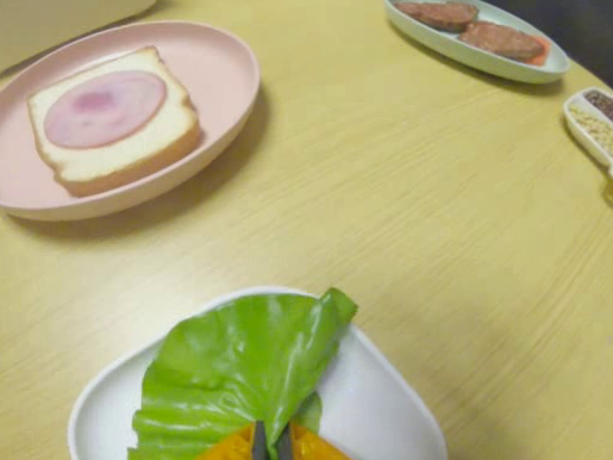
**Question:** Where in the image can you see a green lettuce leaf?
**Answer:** (233, 372)

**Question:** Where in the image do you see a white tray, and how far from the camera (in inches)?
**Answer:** (394, 420), 5.5 inches

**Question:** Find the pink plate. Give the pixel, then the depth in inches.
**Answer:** (221, 68), 9.8 inches

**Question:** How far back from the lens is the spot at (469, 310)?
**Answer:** 7.2 inches.

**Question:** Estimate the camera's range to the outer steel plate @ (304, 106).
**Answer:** Not in view.

